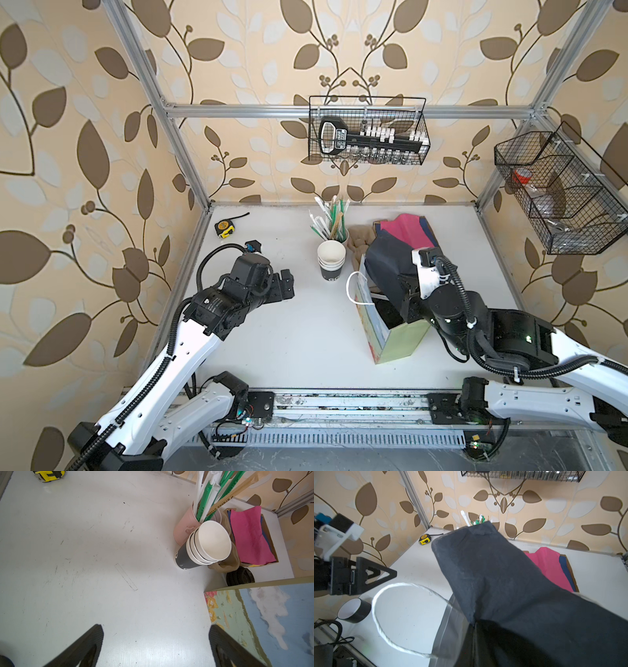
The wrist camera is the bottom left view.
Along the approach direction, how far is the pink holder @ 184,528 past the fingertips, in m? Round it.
0.27m
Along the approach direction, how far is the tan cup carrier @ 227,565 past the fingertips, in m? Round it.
0.27m
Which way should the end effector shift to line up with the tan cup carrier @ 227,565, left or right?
right
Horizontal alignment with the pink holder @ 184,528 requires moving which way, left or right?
right
